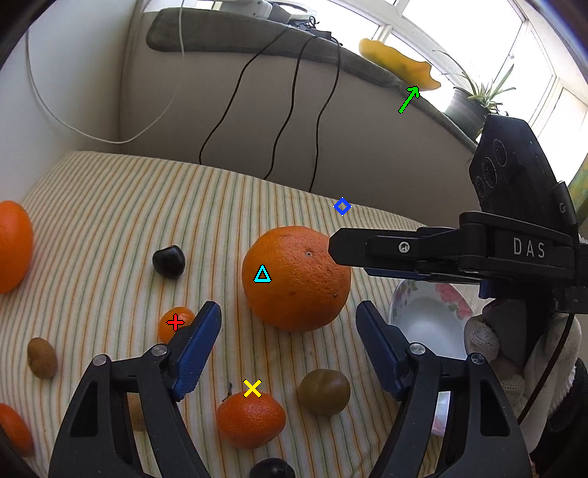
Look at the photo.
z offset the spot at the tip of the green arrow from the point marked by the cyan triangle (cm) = 18.7
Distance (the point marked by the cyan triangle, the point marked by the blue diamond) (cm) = 18.4
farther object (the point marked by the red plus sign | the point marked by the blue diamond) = point marked by the blue diamond
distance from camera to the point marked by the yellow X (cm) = 12.3
